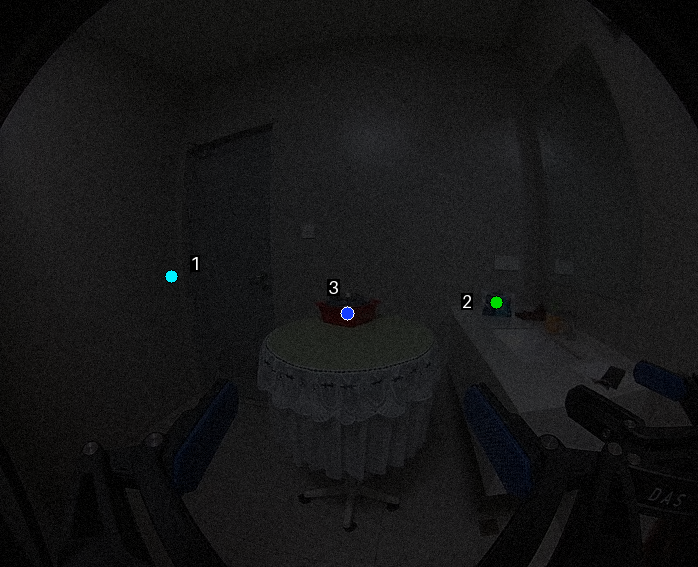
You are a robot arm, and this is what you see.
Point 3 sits 3.7 feet from the camera.
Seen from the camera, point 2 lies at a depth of 5.0 feet.
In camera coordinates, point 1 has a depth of 5.9 feet.
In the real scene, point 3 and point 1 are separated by 5.0 feet, point to point.
